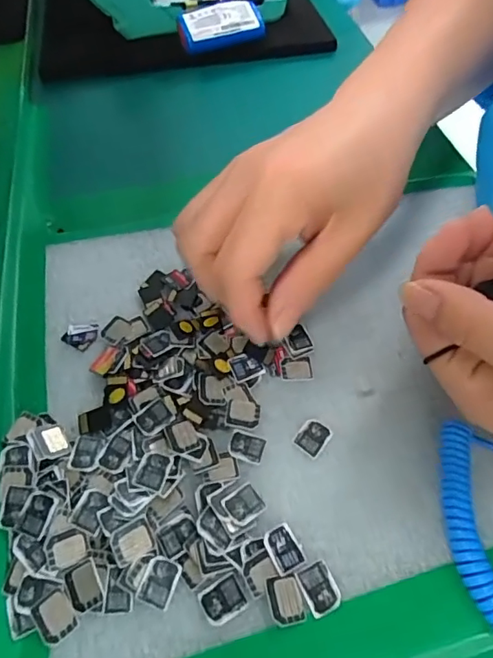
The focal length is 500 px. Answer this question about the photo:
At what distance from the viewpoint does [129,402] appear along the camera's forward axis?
223mm

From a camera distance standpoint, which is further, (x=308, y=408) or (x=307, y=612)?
(x=308, y=408)

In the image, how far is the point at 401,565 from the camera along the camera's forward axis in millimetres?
198

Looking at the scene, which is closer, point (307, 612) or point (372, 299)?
point (307, 612)

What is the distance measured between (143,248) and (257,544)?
6.31 inches

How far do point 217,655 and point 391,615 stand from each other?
61mm

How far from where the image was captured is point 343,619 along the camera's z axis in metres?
0.188

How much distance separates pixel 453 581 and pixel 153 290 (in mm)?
178

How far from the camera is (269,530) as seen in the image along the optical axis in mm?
200

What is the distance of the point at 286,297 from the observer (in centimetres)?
22.4

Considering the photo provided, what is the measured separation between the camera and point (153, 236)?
282mm

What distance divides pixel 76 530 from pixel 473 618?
144 mm

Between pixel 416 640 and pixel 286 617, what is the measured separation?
4.5cm

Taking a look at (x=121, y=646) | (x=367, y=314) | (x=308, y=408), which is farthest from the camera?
(x=367, y=314)

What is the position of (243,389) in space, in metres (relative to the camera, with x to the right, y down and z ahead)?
(-0.002, 0.026, 0.230)

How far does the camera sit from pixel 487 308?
7.06 inches

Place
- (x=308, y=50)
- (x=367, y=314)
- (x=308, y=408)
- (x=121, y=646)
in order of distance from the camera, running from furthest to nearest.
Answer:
(x=308, y=50)
(x=367, y=314)
(x=308, y=408)
(x=121, y=646)

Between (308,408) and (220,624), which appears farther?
(308,408)

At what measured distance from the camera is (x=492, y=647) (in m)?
0.187

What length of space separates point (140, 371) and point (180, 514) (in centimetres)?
6.3

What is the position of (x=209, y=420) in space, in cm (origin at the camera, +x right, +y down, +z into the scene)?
(-1.6, 3.9, 22.3)

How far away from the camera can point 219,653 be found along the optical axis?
18.2cm

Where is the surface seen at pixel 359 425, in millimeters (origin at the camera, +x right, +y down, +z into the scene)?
(48, 40, 224)
